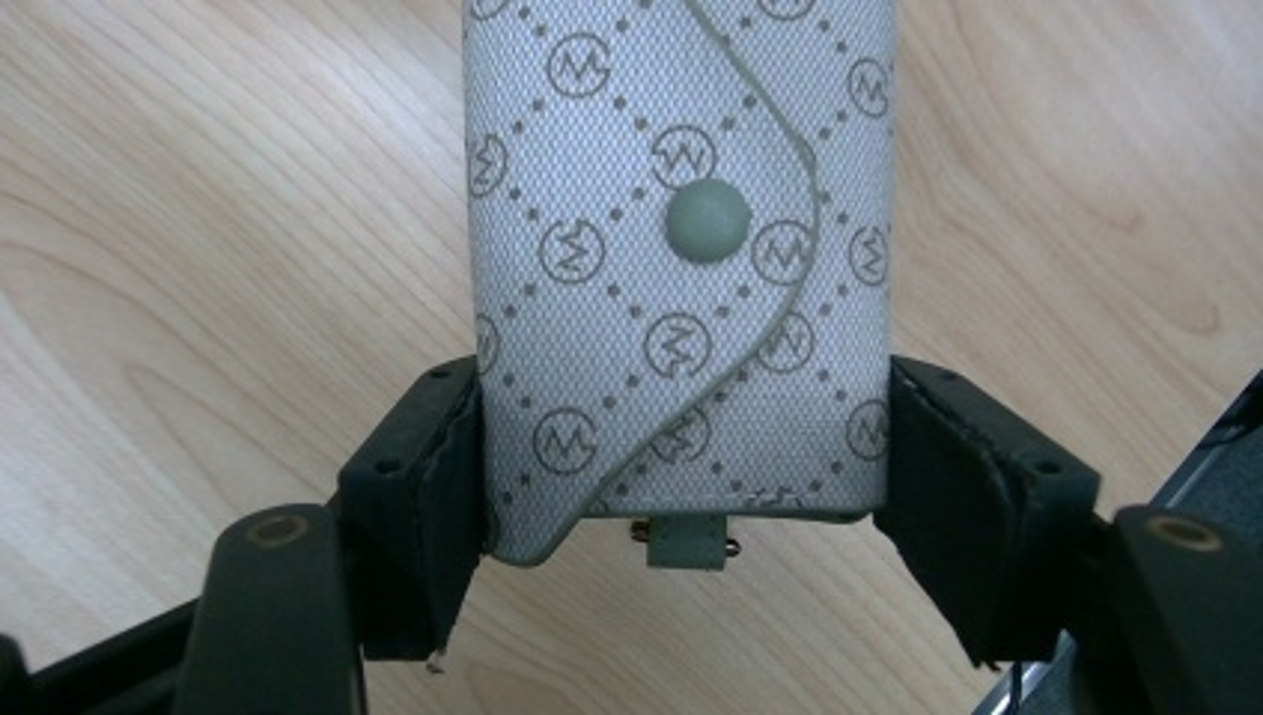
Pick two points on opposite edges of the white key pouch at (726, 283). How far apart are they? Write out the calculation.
Real span ≈ 5.2 cm
Edges: (478, 283), (886, 283)
Span in the image = 886 − 478 = 408 px
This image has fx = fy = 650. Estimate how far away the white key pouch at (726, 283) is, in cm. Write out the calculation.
Depth = focal length × real span / span in the image = 650 × 5.2 / 408 = 8.3 cm
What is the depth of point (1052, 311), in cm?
18.9
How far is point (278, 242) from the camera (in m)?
0.155
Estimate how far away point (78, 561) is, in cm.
14.9
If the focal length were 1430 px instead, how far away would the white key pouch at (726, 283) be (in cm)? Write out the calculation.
Depth = focal length × real span / span in the image = 1430 × 5.2 / 408 = 18.2 cm
